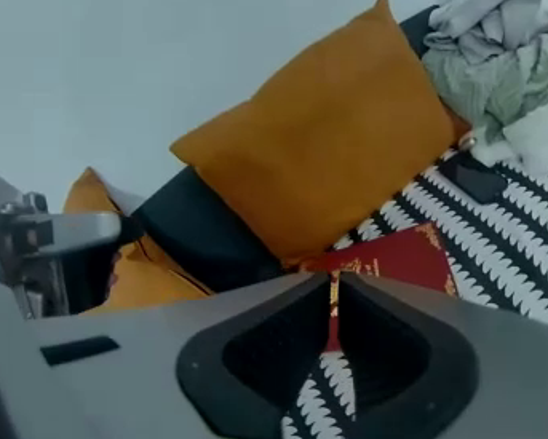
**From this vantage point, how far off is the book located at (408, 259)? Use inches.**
13.7

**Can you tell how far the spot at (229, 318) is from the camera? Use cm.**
7.7

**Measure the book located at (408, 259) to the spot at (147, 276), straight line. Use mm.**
496

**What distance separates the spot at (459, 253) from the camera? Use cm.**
33.6

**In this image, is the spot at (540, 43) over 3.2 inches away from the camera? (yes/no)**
yes

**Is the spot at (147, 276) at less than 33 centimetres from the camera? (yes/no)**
no

